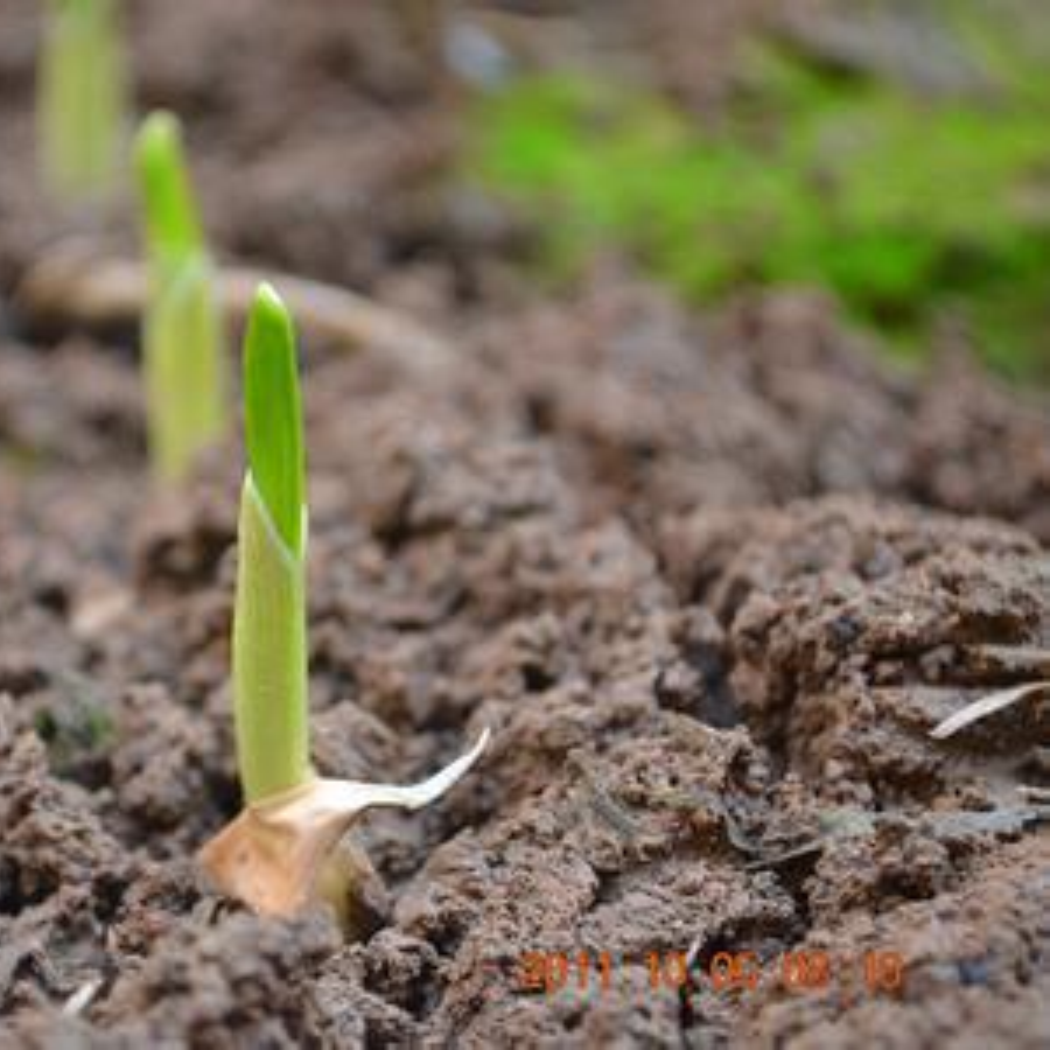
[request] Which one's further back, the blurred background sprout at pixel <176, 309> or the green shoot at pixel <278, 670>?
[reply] I'd go with the blurred background sprout.
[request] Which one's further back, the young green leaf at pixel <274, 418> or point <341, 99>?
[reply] I'd go with point <341, 99>.
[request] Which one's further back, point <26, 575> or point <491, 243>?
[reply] I'd go with point <491, 243>.
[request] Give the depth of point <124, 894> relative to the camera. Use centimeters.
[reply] The depth is 31.7 cm.
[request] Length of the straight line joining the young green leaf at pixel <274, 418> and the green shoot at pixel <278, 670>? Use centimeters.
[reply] It's about 3.2 cm.
